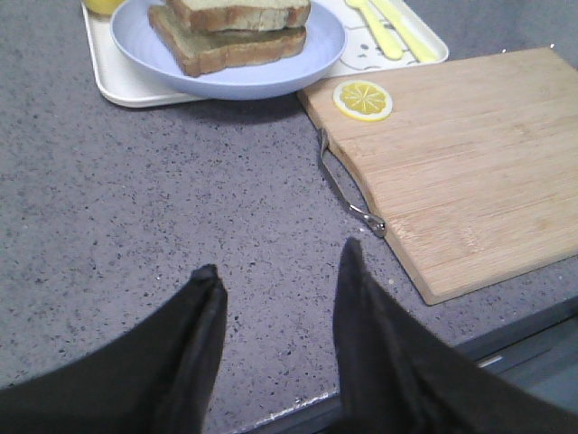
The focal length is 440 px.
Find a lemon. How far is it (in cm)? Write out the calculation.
Position in the image: (359, 99)
Edge pixels: (333, 95), (392, 105)
Apparent size = √((392 − 333)² + (105 − 95)²) = 60 px
True size ≈ 5.6 cm
Distance from the camera = focal length × true size / apparent size = 440 × 5.6 / 60 = 41.1 cm
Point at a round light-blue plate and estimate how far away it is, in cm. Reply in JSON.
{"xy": [310, 62], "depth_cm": 45.1}
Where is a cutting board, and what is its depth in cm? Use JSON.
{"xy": [468, 171], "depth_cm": 37.7}
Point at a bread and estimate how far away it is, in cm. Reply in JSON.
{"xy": [211, 15], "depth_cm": 37.2}
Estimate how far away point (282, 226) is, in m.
0.336
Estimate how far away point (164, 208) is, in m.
0.333
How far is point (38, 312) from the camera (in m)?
0.271
